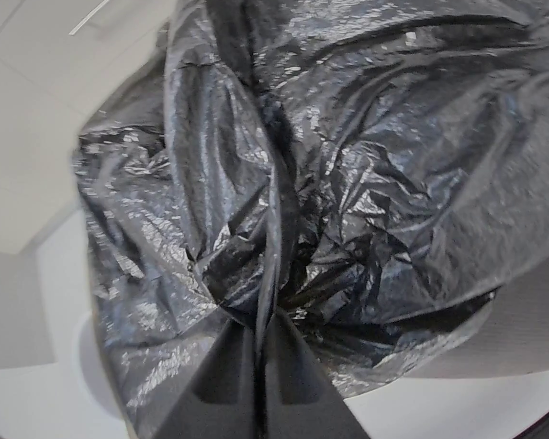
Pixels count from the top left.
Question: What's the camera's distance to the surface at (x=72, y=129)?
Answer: 18.8 inches

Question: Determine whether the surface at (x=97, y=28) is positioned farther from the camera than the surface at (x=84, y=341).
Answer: No

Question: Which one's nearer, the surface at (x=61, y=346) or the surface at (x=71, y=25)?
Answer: The surface at (x=71, y=25)

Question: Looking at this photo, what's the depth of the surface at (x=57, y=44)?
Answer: 11.4 inches

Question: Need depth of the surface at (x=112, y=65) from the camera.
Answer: 15.7 inches

